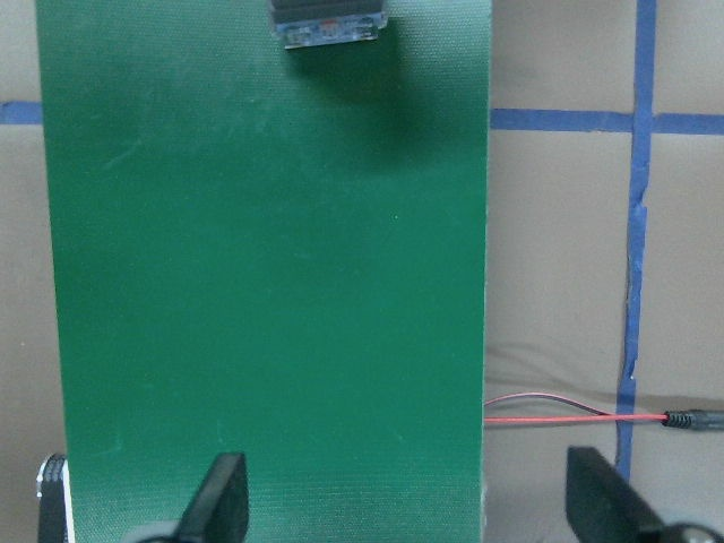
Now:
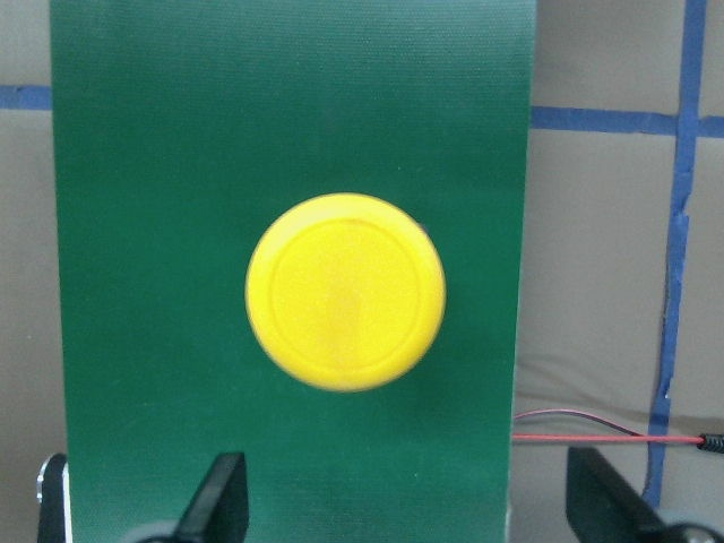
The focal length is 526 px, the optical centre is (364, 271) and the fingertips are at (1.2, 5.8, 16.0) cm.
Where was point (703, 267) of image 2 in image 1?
[661, 255]
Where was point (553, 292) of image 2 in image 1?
[521, 282]
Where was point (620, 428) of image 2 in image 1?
[589, 409]
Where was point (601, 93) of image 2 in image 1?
[560, 94]
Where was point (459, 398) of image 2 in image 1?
[432, 386]
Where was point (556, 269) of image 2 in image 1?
[522, 260]
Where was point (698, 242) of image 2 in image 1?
[656, 232]
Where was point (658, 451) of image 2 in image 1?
[626, 429]
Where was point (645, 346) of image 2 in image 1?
[610, 331]
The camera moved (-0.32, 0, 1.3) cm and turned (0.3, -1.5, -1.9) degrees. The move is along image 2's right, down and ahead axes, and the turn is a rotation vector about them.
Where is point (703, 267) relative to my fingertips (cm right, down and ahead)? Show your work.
In image 1: (661, 255)
Lens distortion: small
With the camera's turn undone = (661, 255) rotated by (-0.3, 1.5, 1.9) degrees = (680, 268)
Parallax in x = 680 - 703 = -23 px
Pixels from centre = 680 - 364 = 316 px
Depth = (focal length · move right - pixels from centre · move ahead) / parallax = (526 · (-0.32) - 316 · 1.3) / (-23) = (-168.32 - 410.8) / (-23) = -579.12 / (-23) = 25.2 cm
Right of the camera = (x - centre x) · depth / focal length = (703 - 364) · 25.2 / 526 = 16.2 cm
Down from the camera = (y - centre y) · depth / focal length = (267 - 271) · 25.2 / 526 = -0.2 cm
From the fingertips = (right, down, depth) - fingertips = (16.2, -0.2, 25.2) - (1.2, 5.8, 16.0) = (15.0, -6.0, 9.2) cm
Between the fingers? no
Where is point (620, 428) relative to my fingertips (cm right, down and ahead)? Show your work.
In image 1: (589, 409)
Lens distortion: small
With the camera's turn undone = (589, 409) rotated by (-0.3, 1.5, 1.9) degrees = (601, 421)
Parallax in x = 601 - 620 = -19 px
Pixels from centre = 601 - 364 = 237 px
Depth = (focal length · move right - pixels from centre · move ahead) / parallax = (526 · (-0.32) - 237 · 1.3) / (-19) = (-168.32 - 308.1) / (-19) = -476.42 / (-19) = 25.1 cm
Right of the camera = (x - centre x) · depth / focal length = (620 - 364) · 25.1 / 526 = 12.2 cm
Down from the camera = (y - centre y) · depth / focal length = (428 - 271) · 25.1 / 526 = 7.5 cm
From the fingertips = (right, down, depth) - fingertips = (12.2, 7.5, 25.1) - (1.2, 5.8, 16.0) = (11.0, 1.7, 9.1) cm
Between the fingers? no
